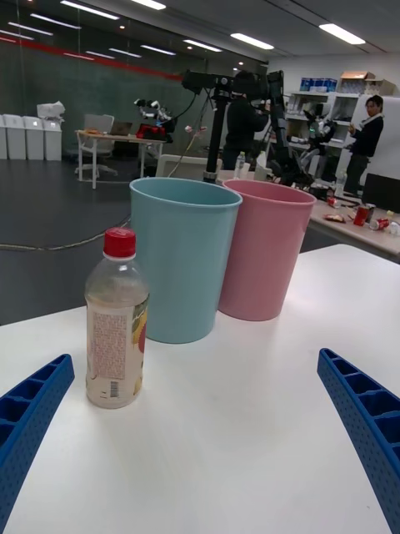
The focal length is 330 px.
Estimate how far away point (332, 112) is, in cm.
685.5
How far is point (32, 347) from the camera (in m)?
0.46
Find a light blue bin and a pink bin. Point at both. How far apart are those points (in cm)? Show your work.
Light blue bin: at (184, 254), depth ≈ 43.7 cm
Pink bin: at (263, 248), depth ≈ 52.8 cm
Gap in the image plane ≈ 12.5 cm
Depth gap = 52.8 - 43.7 = 9.1 cm
Straight-line distance = √(gap in the image plane² + depth gap²) = √(12.5² + 9.1²) = 15.5 cm
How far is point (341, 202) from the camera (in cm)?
229.1
